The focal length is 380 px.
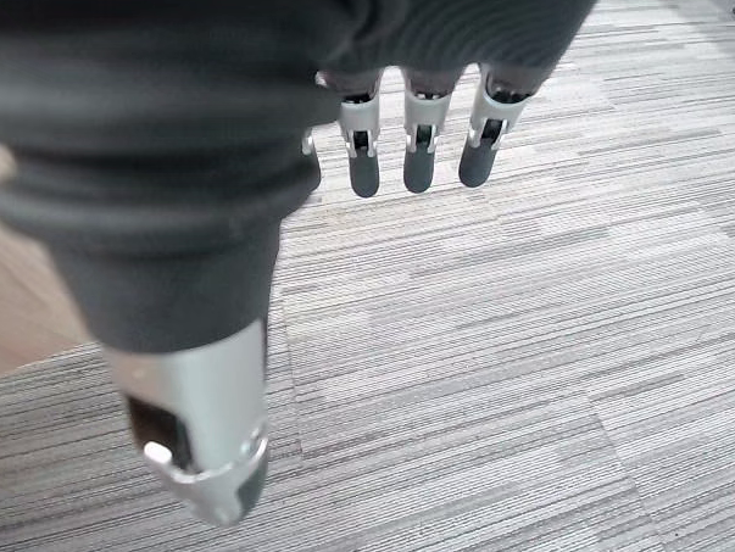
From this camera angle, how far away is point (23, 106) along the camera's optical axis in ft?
0.139

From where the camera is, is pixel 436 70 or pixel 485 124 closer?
pixel 436 70

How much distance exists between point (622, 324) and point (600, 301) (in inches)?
1.75

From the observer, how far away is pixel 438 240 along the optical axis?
2.184 ft

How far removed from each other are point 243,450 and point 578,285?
0.664 metres

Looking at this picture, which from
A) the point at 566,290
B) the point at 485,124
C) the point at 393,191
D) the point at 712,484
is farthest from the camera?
the point at 393,191

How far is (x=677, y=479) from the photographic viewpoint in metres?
0.487

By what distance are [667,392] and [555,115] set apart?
0.588m

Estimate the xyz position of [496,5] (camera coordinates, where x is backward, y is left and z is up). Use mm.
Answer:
(-71, -23, 47)

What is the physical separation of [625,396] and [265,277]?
62.5 centimetres

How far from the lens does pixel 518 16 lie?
2.94 inches

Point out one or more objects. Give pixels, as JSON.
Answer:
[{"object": "carpet", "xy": [524, 349]}]

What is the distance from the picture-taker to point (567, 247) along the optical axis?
67.2cm

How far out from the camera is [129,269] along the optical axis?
5.2 centimetres

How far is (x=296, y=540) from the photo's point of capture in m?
0.425

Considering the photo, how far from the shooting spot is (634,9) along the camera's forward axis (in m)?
1.110

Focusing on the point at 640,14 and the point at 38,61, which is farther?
the point at 640,14

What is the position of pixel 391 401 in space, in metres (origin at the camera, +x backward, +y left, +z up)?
(-0.517, -0.033, -0.171)
